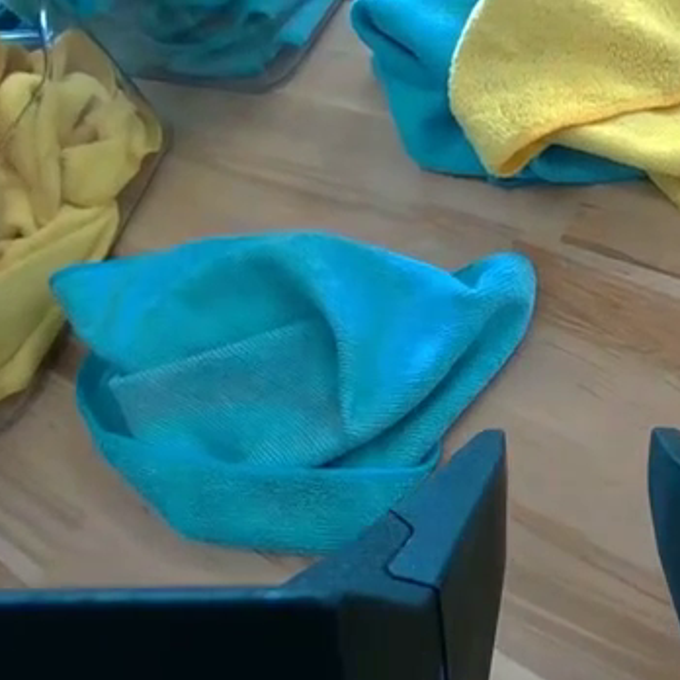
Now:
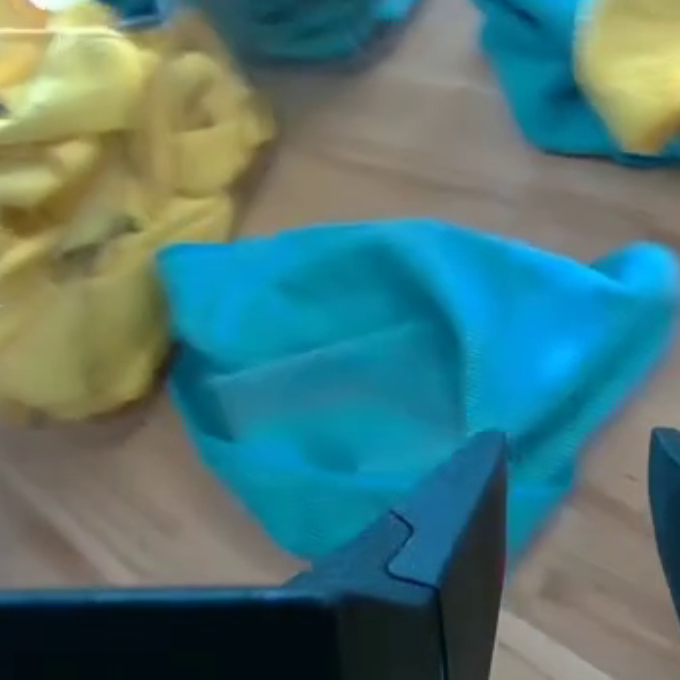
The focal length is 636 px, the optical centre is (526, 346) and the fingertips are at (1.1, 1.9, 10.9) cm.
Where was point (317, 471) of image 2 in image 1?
[210, 463]
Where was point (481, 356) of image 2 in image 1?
[355, 354]
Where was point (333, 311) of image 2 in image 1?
[222, 316]
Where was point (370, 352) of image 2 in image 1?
[256, 353]
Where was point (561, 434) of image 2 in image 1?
[424, 422]
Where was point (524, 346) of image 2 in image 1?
[394, 346]
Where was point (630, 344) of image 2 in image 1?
[485, 343]
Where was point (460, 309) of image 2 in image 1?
[337, 313]
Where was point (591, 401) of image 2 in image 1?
[450, 393]
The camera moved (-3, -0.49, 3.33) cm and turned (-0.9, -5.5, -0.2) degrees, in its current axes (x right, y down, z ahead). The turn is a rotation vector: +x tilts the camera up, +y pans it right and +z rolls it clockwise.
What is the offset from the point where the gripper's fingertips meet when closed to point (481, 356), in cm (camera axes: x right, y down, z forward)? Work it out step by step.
Same point in image 1: (355, 354)
Lens distortion: small
Corrected for the turn = (355, 354) rotated by (0.9, 5.5, 0.2) degrees = (419, 343)
Shift in x = 419 - 481 = -62 px
Pixels from centre = 419 - 526 = -107 px
Depth = (focal length × move right - pixels from centre × move ahead) / shift = (636 × (-3) - (-107) × 3.33) / (-62) = (-1908 - (-356.31)) / (-62) = -1551.69 / (-62) = 25.0 cm
Right of the camera = (x - centre x) × depth / focal length = (481 - 526) × 25.0 / 636 = -1.8 cm
Down from the camera = (y - centre y) × depth / focal length = (356 - 346) × 25.0 / 636 = 0.4 cm
Offset = (right, down, depth) - fingertips = (-1.8, 0.4, 25.0) - (1.1, 1.9, 10.9) = (-2.9, -1.5, 14.1) cm
Would closing now pinch that exact spot? no
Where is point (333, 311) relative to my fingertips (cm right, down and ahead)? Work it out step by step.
Same point in image 1: (222, 316)
Lens distortion: small
Corrected for the turn = (222, 316) rotated by (0.9, 5.5, 0.2) degrees = (294, 306)
Shift in x = 294 - 333 = -39 px
Pixels from centre = 294 - 526 = -232 px
Depth = (focal length × move right - pixels from centre × move ahead) / shift = (636 × (-3) - (-232) × 3.33) / (-39) = (-1908 - (-772.56)) / (-39) = -1135.44 / (-39) = 29.1 cm
Right of the camera = (x - centre x) × depth / focal length = (333 - 526) × 29.1 / 636 = -8.8 cm
Down from the camera = (y - centre y) × depth / focal length = (311 - 346) × 29.1 / 636 = -1.6 cm
Offset = (right, down, depth) - fingertips = (-8.8, -1.6, 29.1) - (1.1, 1.9, 10.9) = (-9.9, -3.5, 18.2) cm
Would closing now pinch that exact spot? no
